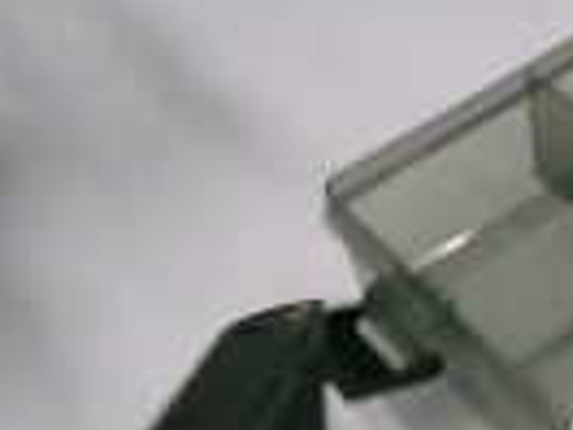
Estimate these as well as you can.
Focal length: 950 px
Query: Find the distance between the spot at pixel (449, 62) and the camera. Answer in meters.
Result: 0.323 meters
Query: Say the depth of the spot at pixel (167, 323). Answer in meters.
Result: 0.273 meters
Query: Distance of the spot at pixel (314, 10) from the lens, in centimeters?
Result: 36.7 centimeters
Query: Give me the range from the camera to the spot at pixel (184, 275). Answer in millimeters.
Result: 284 millimeters
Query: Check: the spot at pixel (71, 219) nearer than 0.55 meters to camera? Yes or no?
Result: Yes
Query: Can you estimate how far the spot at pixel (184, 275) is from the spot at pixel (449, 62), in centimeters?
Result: 11.6 centimeters
